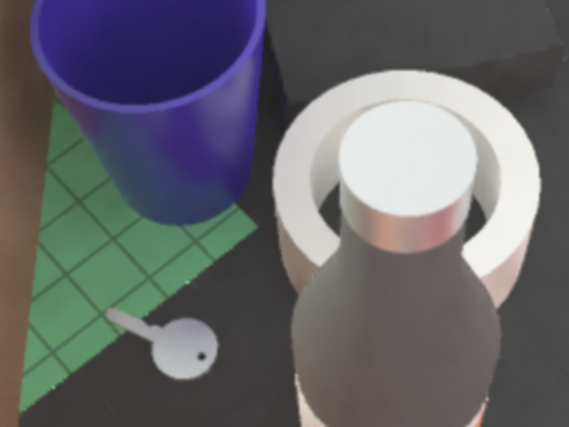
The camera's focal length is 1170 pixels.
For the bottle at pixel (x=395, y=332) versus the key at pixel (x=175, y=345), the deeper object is the key.
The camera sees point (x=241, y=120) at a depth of 464mm.
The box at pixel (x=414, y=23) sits 528mm from the camera.
